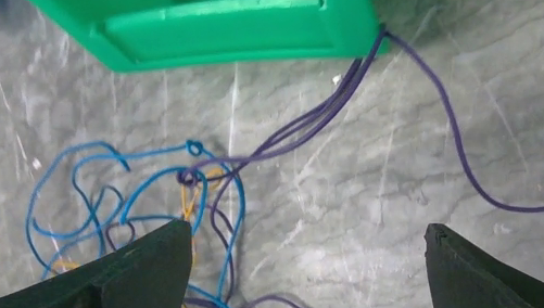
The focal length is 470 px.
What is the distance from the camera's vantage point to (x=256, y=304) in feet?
0.780

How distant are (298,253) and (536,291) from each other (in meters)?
0.143

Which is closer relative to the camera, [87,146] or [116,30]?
[116,30]

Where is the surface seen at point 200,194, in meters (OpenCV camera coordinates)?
(-0.035, 0.021, 0.242)

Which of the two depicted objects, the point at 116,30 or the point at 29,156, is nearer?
the point at 116,30

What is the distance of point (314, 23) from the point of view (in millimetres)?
148

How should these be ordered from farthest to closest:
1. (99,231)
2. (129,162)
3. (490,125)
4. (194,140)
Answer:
(99,231)
(129,162)
(194,140)
(490,125)

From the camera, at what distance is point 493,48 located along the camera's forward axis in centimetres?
16.1

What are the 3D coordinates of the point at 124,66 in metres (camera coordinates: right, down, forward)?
(-0.060, -0.036, 0.203)

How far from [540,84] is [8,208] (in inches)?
12.54

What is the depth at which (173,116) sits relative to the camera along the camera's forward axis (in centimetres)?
24.0

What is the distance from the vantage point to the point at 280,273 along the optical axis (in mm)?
226

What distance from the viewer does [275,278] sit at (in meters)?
0.229

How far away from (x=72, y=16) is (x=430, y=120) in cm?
13.9

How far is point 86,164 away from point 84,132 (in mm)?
18

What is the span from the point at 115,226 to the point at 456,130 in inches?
7.69

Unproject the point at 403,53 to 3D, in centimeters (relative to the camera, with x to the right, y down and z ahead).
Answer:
(5.1, -3.9, 17.8)

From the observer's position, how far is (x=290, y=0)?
14.8cm

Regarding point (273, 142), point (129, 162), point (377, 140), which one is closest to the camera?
point (377, 140)

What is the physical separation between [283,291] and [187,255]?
95 mm

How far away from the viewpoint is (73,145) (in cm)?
28.1

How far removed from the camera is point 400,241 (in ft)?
0.633
